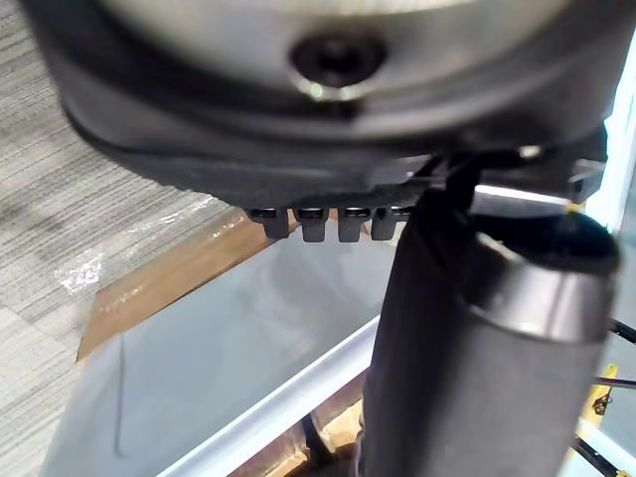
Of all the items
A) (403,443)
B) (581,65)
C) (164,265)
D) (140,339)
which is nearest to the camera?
(581,65)

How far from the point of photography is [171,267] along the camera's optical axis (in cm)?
60.0

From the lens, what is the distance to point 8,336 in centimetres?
62.9

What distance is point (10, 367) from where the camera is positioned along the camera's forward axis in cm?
65.9

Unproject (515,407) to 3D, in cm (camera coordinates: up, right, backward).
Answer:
(-2.7, 3.3, -5.4)

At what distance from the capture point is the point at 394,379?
0.224 feet

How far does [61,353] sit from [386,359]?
0.928 meters

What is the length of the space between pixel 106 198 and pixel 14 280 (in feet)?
0.819

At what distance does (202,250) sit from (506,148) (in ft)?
2.025

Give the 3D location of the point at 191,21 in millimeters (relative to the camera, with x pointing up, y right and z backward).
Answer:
(36, -21, -45)

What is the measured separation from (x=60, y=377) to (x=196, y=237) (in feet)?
1.650

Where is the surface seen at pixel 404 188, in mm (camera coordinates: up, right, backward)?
(16, 16, -68)

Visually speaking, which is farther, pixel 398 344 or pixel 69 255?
pixel 69 255

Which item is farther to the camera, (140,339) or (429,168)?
(140,339)

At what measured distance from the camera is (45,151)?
0.520 metres

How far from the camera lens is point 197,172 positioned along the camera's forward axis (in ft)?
0.188

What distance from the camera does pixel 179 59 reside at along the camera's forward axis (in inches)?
1.86

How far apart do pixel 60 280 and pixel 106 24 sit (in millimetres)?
798

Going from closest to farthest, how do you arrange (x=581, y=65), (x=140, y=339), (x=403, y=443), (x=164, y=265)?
1. (x=581, y=65)
2. (x=403, y=443)
3. (x=140, y=339)
4. (x=164, y=265)

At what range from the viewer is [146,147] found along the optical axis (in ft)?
0.172

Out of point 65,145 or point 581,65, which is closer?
point 581,65

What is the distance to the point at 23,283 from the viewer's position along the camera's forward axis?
59.7cm
